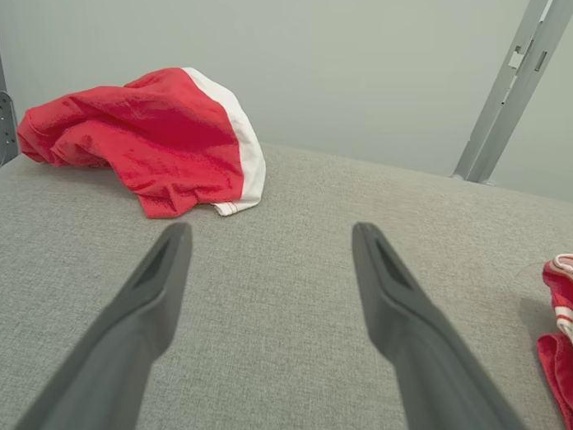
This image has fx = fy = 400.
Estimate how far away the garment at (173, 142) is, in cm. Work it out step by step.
Physical size ≈ 22.3 cm
Edges: (22, 147), (257, 140)
Size in pixels = √((257 − 22)² + (147 − 140)²) = 235 px
Distance = focal length × physical size / size in pixels = 400 × 22.3 / 235 = 38.0 cm
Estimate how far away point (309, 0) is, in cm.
69.3
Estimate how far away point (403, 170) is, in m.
0.514
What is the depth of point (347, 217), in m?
0.377
